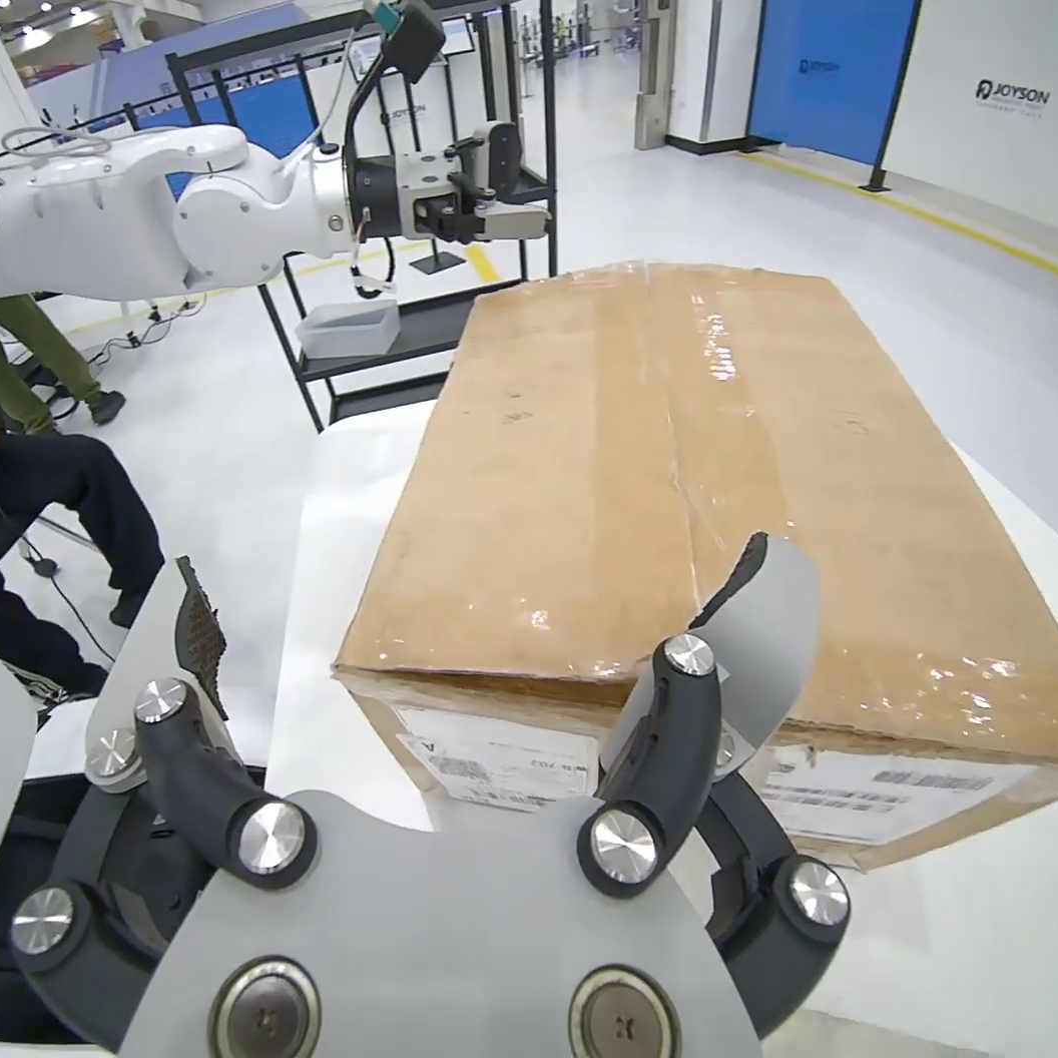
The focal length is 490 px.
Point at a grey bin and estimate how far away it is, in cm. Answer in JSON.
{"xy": [347, 332], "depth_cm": 135.8}
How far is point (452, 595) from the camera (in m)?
0.178
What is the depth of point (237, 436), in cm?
183.9
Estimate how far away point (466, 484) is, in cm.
21.7
